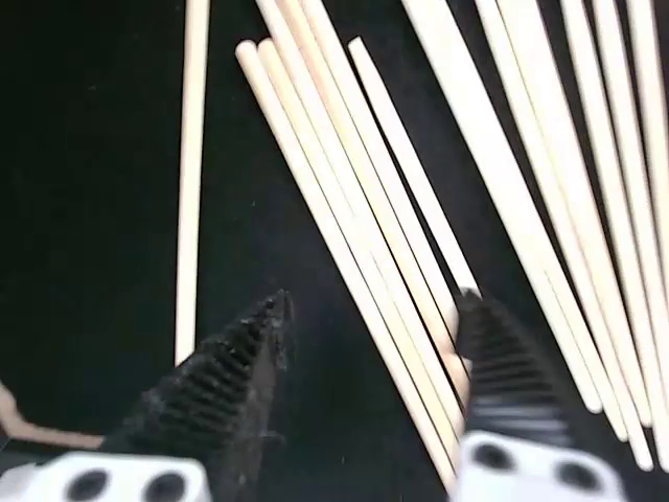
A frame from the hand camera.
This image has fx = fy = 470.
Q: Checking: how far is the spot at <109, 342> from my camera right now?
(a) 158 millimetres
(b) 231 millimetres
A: a
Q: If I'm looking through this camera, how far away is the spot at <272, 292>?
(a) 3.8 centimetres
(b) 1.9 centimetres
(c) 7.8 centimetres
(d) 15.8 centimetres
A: d
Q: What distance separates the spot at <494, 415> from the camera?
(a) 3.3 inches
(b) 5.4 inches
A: a
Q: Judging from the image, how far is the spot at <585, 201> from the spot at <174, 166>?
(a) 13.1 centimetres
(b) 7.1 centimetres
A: a
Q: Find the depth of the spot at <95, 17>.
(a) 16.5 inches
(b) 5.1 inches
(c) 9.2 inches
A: b
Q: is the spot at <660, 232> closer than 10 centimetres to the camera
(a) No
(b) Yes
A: a
